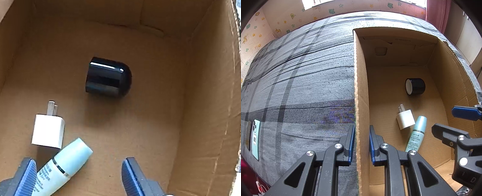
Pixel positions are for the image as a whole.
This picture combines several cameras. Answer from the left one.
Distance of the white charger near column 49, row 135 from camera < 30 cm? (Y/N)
Y
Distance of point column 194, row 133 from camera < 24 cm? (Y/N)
Y
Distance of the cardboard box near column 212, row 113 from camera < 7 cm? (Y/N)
N
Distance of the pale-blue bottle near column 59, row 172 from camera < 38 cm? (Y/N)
Y
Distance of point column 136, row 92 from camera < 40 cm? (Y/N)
Y
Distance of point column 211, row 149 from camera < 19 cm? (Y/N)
Y
